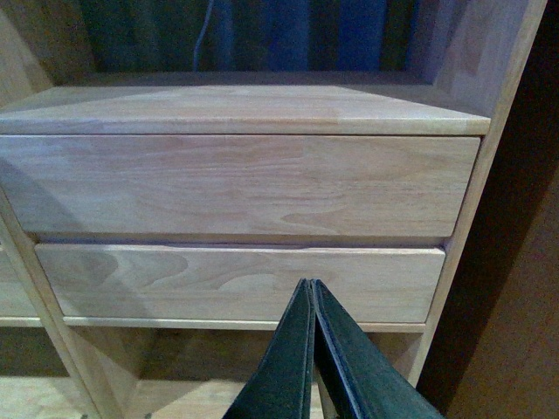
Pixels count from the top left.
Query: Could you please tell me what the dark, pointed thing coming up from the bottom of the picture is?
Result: It looks like part of the gripper holding the camera, tapering to a narrow tip.
Query: Is the spot at (x=535, y=204) less than 1 meter from the camera?
Result: Yes.
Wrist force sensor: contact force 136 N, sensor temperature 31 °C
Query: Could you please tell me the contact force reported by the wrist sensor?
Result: 136 N
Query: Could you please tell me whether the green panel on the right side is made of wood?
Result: The panel on the right side is actually dark reddish-brown rather than green, and it looks like wood.
Query: I'd like the distance from the camera to the drawer fronts @ (x=236, y=183). Measure in meters. Leave out the unit.
Result: 0.401
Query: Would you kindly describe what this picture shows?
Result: The picture shows a pale wooden unit with stacked panels, a dark blue area behind its top, a darker brown surface on the right, and a dark pointed gripper in front.
